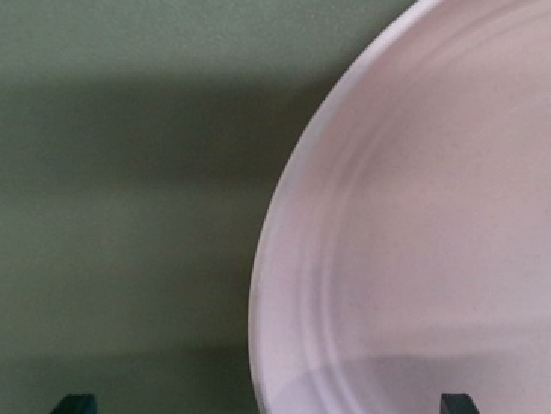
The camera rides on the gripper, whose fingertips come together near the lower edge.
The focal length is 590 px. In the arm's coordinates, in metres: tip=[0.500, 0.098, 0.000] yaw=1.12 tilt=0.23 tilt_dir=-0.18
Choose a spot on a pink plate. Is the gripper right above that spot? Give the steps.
Pink plate: pixel (529, 209)
Where the gripper would land: (269, 407)
Offset right in the picture ~ 0.072 m
Offset up in the picture ~ 0.055 m
Picture right, in the arm's axes = (cos(yaw), sin(yaw)) = (cos(1.12), sin(1.12)) = (0.436, 0.900)
Picture up, in the arm's axes = (-sin(yaw), cos(yaw)) = (-0.900, 0.436)
Move = offset right * picture right + offset up * picture up = 0.072 * (0.436, 0.900) + 0.055 * (-0.900, 0.436) = (-0.018, 0.089) m
Goal = tip + move = (0.500, 0.098) + (-0.018, 0.089) = (0.482, 0.187) m
Distance to move = sqrt((-0.018)**2 + 0.089**2) = 0.091 m
Lined up (within 0.02 m)? 0.091 >= 0.02, so no
